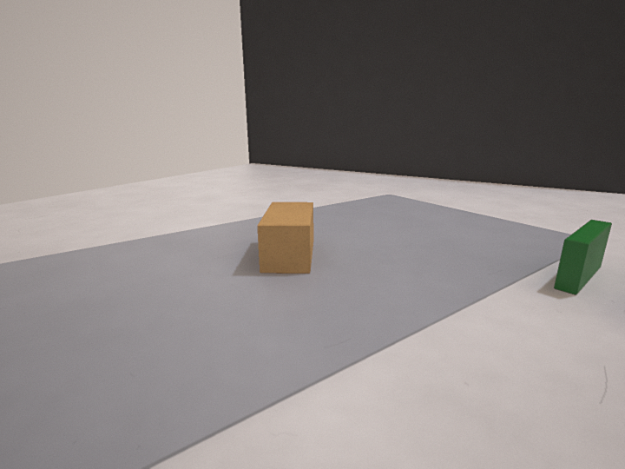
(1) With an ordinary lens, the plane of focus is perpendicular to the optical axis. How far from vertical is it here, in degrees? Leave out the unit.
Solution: 18
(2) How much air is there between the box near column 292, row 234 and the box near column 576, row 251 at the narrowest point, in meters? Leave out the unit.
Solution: 0.188
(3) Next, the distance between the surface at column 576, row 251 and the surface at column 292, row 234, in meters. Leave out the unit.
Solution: 0.209
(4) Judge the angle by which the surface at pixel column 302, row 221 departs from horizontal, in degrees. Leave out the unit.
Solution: 1
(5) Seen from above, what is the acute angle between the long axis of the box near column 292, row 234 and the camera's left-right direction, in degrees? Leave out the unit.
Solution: 88
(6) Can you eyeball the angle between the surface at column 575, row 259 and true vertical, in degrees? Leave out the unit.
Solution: 0
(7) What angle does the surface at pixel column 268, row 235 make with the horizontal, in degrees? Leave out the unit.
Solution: 90
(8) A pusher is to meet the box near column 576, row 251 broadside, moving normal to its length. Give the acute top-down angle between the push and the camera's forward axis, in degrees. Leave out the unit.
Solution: 43
